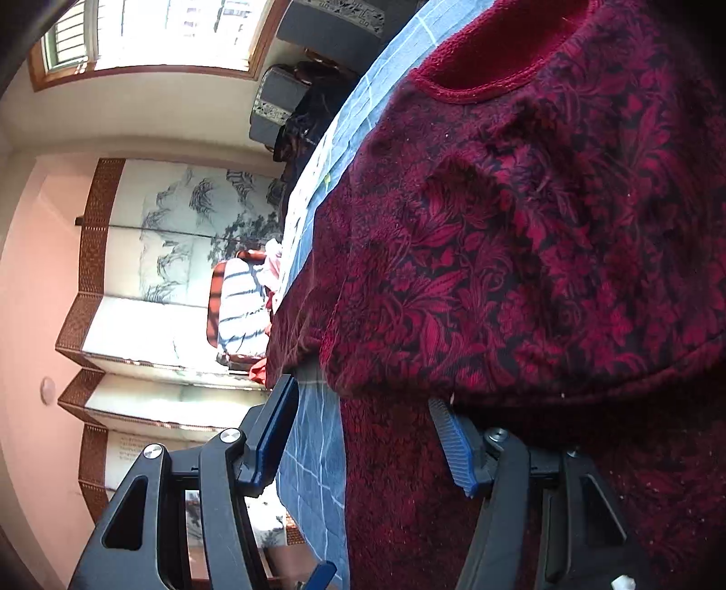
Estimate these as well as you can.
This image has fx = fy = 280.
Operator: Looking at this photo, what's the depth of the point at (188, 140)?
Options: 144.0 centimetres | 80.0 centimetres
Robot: 144.0 centimetres
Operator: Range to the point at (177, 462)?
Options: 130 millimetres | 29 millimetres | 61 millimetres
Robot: 61 millimetres
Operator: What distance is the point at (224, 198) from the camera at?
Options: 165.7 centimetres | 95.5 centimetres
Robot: 165.7 centimetres
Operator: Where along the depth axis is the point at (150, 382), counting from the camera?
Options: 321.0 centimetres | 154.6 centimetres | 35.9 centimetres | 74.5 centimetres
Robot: 154.6 centimetres
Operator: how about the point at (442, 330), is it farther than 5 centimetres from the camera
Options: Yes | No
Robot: Yes
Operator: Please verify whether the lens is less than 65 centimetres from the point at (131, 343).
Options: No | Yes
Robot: No
